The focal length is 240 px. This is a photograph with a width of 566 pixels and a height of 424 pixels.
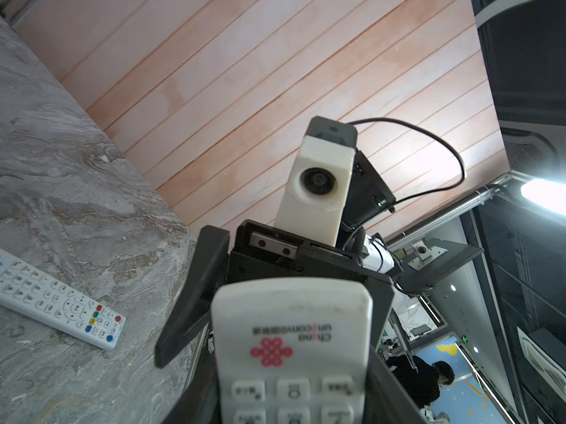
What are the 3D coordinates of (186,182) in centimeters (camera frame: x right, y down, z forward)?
(-28.9, -8.0, 73.3)

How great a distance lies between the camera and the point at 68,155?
18.73 inches

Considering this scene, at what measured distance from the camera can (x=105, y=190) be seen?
511 mm

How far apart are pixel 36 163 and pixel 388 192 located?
1.802 feet

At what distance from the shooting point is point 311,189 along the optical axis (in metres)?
0.14

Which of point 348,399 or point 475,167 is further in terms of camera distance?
point 475,167

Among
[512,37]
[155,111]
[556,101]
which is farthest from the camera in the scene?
[512,37]

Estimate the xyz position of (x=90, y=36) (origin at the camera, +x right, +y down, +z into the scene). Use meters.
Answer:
(-0.450, -0.385, 0.588)

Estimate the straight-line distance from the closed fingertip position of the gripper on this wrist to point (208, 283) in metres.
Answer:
0.08

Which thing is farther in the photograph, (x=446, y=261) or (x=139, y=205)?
(x=446, y=261)

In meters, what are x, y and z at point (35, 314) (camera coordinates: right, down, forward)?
(-0.300, 0.118, 0.297)

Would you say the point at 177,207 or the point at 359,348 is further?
the point at 177,207

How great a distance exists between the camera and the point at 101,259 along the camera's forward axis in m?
0.43

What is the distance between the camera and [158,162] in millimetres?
707

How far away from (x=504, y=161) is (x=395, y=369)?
180.1cm

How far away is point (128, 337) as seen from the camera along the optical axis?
0.40 m

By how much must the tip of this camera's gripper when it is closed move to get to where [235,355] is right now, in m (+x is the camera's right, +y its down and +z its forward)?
(-0.017, -0.014, -0.022)

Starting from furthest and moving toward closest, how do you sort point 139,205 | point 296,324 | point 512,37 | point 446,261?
point 512,37 → point 446,261 → point 139,205 → point 296,324

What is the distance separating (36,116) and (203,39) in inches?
14.81

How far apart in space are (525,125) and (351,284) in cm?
294.0

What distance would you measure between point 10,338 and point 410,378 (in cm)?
256.5

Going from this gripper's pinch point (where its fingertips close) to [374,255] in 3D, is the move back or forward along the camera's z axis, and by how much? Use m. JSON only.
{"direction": "forward", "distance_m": 0.350}

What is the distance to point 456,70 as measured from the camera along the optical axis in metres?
0.65

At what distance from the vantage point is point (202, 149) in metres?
0.70

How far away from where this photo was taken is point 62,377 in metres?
0.30

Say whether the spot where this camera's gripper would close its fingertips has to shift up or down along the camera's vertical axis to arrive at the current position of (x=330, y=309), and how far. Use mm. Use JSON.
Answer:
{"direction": "up", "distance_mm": 27}
